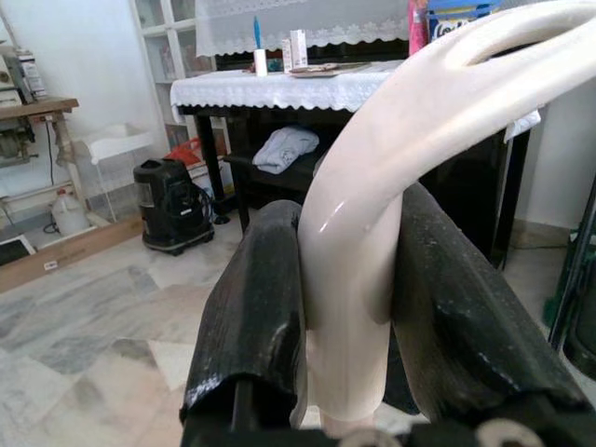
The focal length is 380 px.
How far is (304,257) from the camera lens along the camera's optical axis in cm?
7.1

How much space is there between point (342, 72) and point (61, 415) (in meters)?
1.278

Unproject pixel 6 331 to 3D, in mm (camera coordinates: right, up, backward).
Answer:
(-1034, -398, -1327)

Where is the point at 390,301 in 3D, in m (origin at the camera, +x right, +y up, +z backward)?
(0.019, -0.017, -0.078)

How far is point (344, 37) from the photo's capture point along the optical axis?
1348 millimetres

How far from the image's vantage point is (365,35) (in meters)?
1.300

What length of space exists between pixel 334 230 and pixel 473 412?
5.8 centimetres

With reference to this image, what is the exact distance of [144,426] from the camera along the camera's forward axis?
37.65 inches

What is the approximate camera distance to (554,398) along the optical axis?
3.01 inches

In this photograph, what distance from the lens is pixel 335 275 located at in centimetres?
6.9

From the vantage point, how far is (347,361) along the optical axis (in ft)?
0.284

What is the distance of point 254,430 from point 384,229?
0.053 m

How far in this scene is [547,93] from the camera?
90 millimetres

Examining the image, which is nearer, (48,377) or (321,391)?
(321,391)

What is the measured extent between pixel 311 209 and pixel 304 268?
12mm

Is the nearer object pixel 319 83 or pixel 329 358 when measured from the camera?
pixel 329 358

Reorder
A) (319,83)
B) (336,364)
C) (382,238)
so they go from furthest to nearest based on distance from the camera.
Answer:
(319,83)
(336,364)
(382,238)

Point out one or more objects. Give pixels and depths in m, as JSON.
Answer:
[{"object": "cream dustpan handle", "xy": [349, 233], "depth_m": 0.063}]
